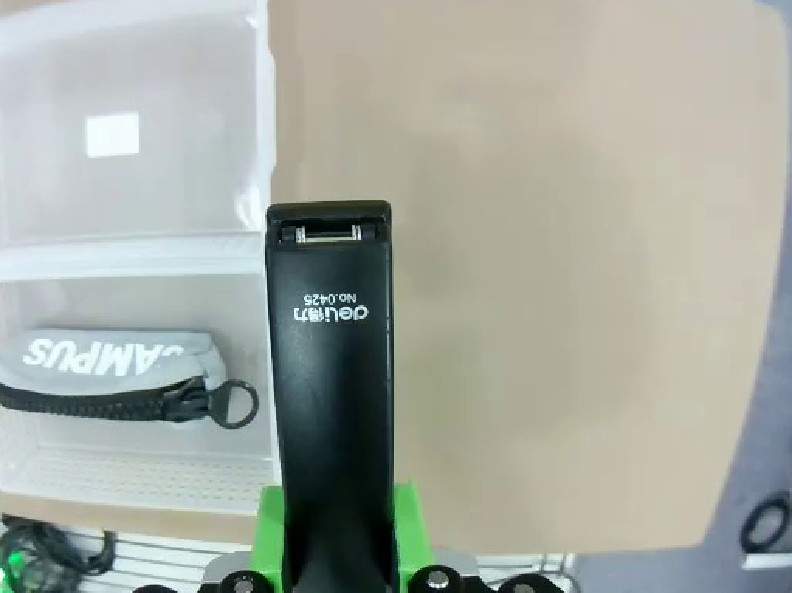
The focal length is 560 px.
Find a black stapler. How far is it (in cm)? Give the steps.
Pixel: (332, 404)
Edge pixels: (276, 418), (392, 414)
Size in pixels = sqrt((392 - 276)**2 + (418 - 414)**2) = 116 px
Real size ~ 2.8 cm
Distance = focal length * real size / size in pixels = 560 * 2.8 / 116 = 13.5 cm
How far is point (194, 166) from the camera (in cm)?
43.8
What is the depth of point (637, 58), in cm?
38.5
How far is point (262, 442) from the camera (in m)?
0.52
